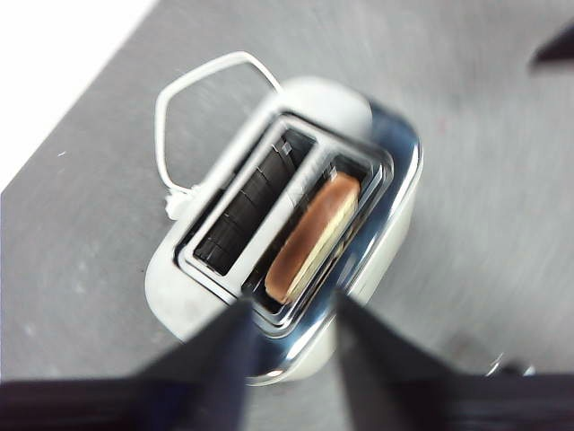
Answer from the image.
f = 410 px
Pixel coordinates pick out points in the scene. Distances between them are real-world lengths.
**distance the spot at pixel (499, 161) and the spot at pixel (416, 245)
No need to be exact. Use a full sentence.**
The actual distance between the spot at pixel (499, 161) and the spot at pixel (416, 245) is close to 0.15 m.

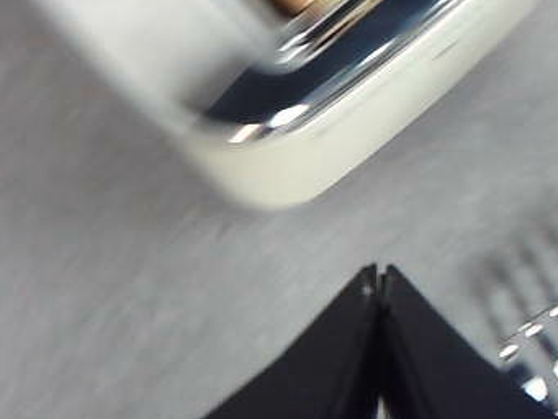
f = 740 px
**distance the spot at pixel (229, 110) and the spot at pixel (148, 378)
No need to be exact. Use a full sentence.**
The actual distance between the spot at pixel (229, 110) and the spot at pixel (148, 378) is close to 0.22 m.

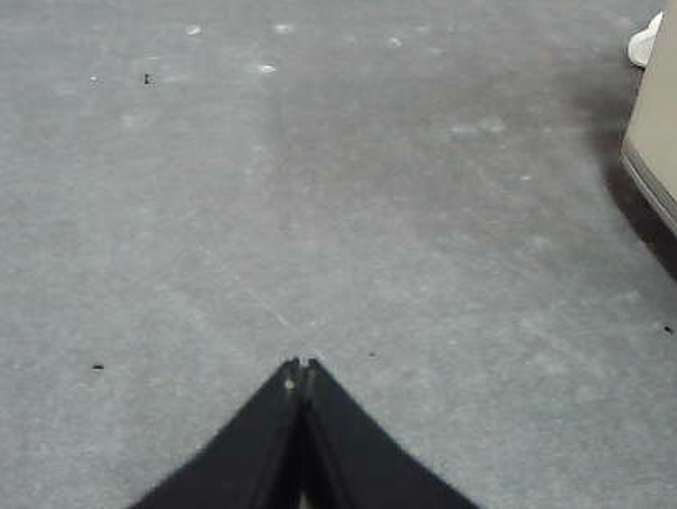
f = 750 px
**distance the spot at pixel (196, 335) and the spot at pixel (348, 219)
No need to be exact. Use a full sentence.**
The actual distance between the spot at pixel (196, 335) and the spot at pixel (348, 219) is close to 0.10 m.

